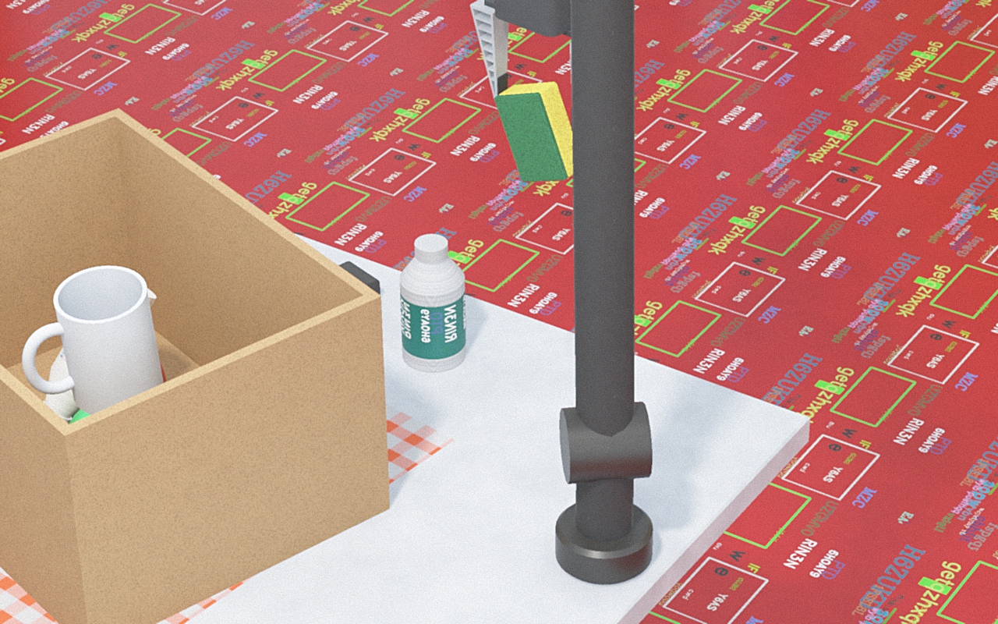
### Need depth of the mug at (100, 339) from the camera.
A. 136 cm
B. 218 cm
B

### Distance from the sponge at (537, 131) to the point at (124, 615)?
A. 61 cm
B. 32 cm
A

### How far is it from the bottle at (433, 308) over to the mug at (100, 339)?
A. 128 cm
B. 41 cm
C. 72 cm
B

### What distance separates the sponge at (537, 131) from the camera?
A. 45 cm
B. 142 cm
C. 251 cm
D. 80 cm
C

### What's the 3D distance the point at (563, 264) to the point at (59, 545)?
A. 371 cm
B. 172 cm
C. 802 cm
B

### Which one is more distant from the lens: the point at (12, 342) or the point at (563, 264)?
A. the point at (12, 342)
B. the point at (563, 264)
B

### Distance of the point at (12, 342) relative to the point at (341, 403)?
A. 85 cm
B. 41 cm
C. 176 cm
B

### Estimate depth: the bottle at (433, 308).
A. 140 cm
B. 250 cm
C. 447 cm
B

